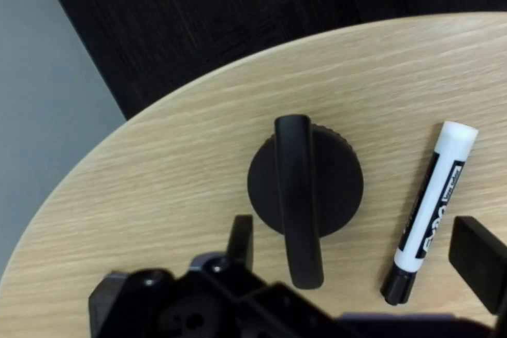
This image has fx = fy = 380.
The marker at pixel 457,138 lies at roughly 20.7 centimetres from the camera.
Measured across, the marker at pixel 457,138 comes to 1.7 centimetres.
